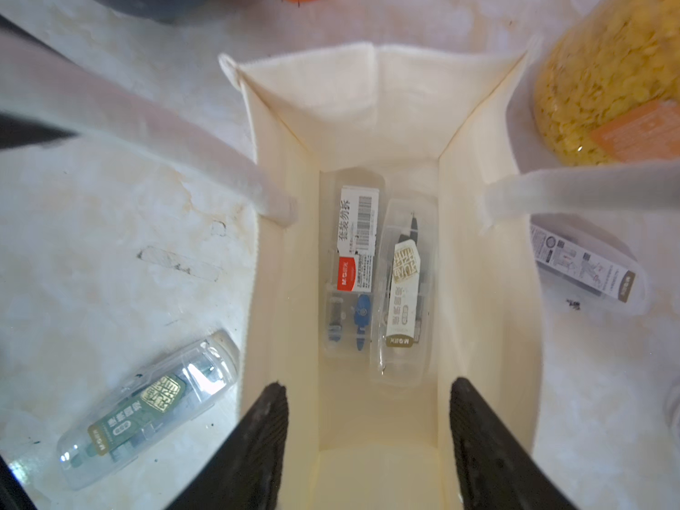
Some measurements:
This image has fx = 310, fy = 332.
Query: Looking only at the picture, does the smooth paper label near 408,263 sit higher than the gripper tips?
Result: Yes.
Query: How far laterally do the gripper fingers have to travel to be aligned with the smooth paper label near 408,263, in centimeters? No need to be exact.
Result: Right 3cm.
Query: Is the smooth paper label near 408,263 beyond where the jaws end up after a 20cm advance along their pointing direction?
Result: No.
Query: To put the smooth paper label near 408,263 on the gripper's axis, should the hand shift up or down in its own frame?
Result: Down.
